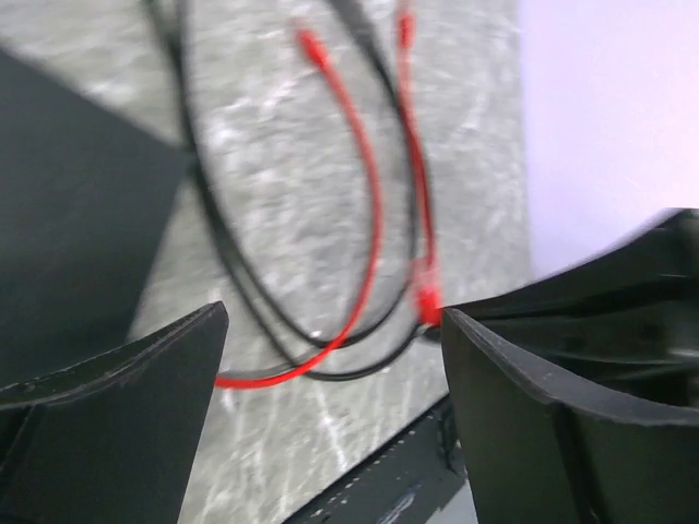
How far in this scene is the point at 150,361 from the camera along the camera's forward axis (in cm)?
9.5

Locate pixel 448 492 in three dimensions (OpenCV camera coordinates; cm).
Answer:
(12.2, 27.7, 51.6)

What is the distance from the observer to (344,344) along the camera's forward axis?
36.7 centimetres

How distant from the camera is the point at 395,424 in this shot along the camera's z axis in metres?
0.44

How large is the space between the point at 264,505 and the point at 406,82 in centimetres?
40.7

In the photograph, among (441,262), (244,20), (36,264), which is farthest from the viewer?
(441,262)

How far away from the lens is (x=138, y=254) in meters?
0.22

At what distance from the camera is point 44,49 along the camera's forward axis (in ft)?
0.67

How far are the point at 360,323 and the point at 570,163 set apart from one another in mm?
525

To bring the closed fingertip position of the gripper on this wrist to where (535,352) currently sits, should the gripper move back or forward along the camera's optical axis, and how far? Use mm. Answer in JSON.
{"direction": "forward", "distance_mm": 44}

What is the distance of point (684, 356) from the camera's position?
14.6cm

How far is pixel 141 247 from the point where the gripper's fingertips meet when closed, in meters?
0.12

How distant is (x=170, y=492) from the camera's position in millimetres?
107

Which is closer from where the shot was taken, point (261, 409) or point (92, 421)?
point (92, 421)

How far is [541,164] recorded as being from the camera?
0.74 metres

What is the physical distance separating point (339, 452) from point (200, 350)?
0.28 meters

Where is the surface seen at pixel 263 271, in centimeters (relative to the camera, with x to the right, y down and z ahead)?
(-6.0, 0.5, 30.7)

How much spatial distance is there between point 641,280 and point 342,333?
9.16 inches

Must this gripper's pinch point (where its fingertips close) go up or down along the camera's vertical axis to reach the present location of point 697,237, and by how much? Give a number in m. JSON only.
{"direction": "up", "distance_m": 0.028}

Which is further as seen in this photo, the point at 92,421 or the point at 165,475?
the point at 165,475

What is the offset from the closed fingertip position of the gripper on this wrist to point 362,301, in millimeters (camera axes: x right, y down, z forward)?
(18, 15, 231)

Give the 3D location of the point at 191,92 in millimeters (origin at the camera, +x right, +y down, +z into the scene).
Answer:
(-97, -107, 263)

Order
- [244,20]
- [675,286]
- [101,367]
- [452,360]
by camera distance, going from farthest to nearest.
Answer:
1. [244,20]
2. [675,286]
3. [452,360]
4. [101,367]

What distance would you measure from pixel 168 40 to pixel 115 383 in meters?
0.24

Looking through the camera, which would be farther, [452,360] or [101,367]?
[452,360]

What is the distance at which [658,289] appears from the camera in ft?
0.53

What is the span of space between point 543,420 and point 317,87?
32.6 cm
